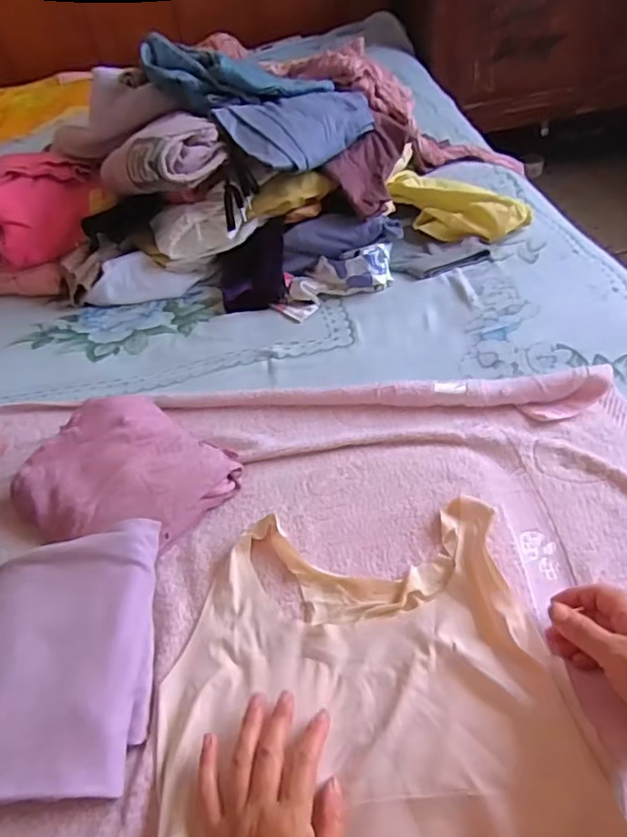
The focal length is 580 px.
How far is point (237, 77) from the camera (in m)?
0.93
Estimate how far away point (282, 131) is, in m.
0.92
